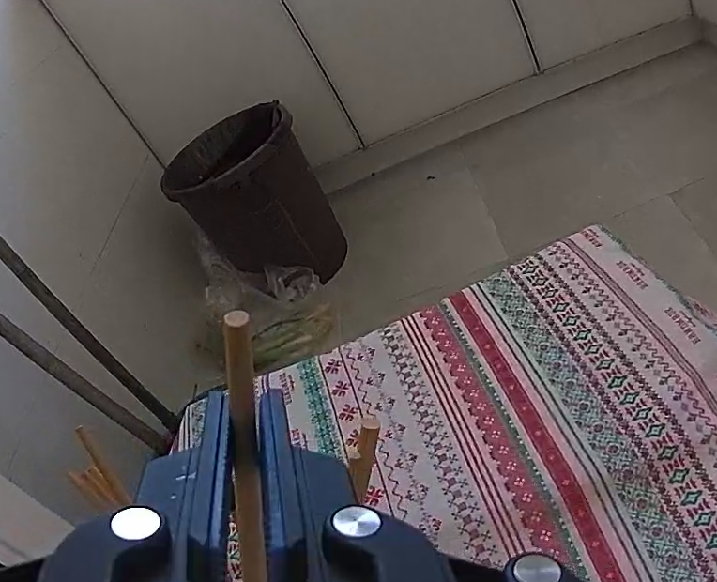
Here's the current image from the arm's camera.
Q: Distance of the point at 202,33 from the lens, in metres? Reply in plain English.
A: Approximately 0.977m.
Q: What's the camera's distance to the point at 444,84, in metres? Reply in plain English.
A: About 1.089m from the camera.
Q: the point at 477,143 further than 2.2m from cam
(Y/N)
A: N
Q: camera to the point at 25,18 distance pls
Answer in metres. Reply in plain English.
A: 0.832m.
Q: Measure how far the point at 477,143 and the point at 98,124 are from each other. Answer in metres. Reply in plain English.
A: Roughly 0.762m in a straight line.
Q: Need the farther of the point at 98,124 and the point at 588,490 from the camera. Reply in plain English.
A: That would be the point at 98,124.
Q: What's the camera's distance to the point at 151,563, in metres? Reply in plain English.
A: That's 0.068m.
